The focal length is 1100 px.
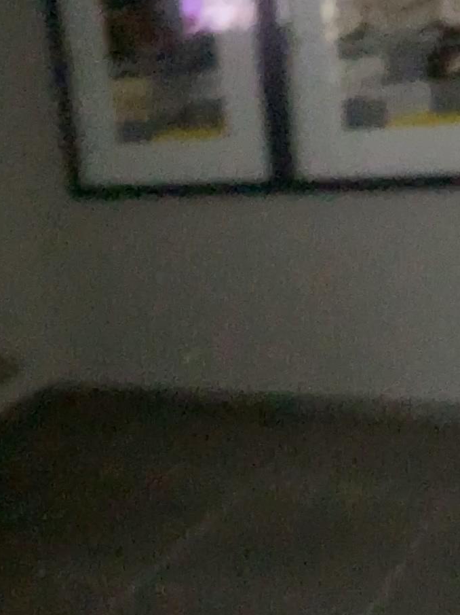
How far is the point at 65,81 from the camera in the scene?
175 inches

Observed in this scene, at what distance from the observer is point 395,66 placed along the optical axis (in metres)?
3.80

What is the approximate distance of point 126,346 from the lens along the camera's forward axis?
4.63m

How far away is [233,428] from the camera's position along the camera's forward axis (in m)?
4.22

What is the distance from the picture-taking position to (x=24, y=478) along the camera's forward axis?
393cm

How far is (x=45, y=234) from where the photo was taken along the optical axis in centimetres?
468

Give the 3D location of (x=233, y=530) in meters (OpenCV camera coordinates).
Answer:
(0.01, 0.66, 3.36)

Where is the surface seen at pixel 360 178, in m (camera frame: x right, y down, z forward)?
(0.48, -0.47, 3.97)

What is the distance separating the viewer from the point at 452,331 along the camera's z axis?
3.96m

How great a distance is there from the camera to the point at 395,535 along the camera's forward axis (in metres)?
3.21

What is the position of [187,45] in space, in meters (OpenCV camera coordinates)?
(-0.16, -0.99, 4.14)

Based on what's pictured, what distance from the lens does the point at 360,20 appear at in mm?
3818
